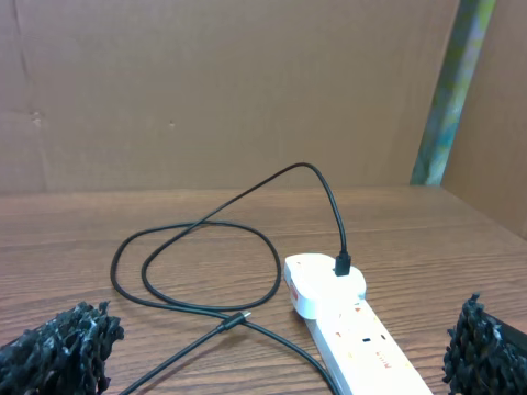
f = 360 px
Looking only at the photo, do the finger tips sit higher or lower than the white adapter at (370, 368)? higher
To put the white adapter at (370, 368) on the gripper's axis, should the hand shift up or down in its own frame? down
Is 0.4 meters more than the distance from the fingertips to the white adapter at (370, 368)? yes
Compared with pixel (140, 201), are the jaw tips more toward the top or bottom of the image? bottom
